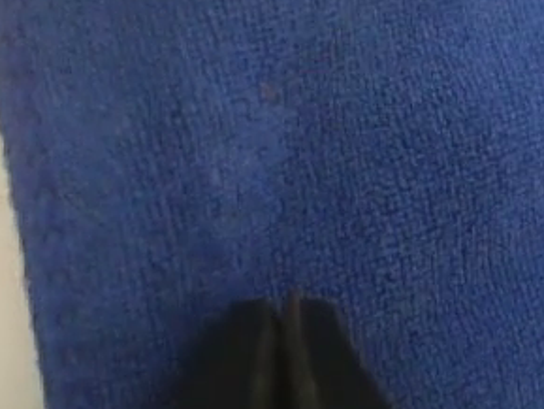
1. Estimate how far the spot at pixel (351, 219) lies from the spot at pixel (96, 253) in the physical scene. Round it. Don't use digits.
Three centimetres.
2. Please report the distance between the lens and the spot at pixel (119, 172). Round it. Don't use digits.
Eleven centimetres.
3. The spot at pixel (298, 351) is how far from the spot at pixel (507, 345)? Round it. Don't use digits.
Four centimetres.
4. Please verify whether the lens is less than 20 centimetres from the spot at pixel (96, 253).
Yes.
5. Which of the spot at pixel (507, 345) and the spot at pixel (298, 323) is the camera farther from?
The spot at pixel (507, 345).
6. Is the distance from the camera to the spot at pixel (351, 219) greater than the distance to the spot at pixel (298, 351)?
Yes.
7. What's the camera depth reading for the spot at pixel (358, 0)? Round it. Don't use digits.
Thirteen centimetres.
8. The spot at pixel (119, 172) and the spot at pixel (298, 323): distance? Round it. Don't use digits.
Three centimetres.
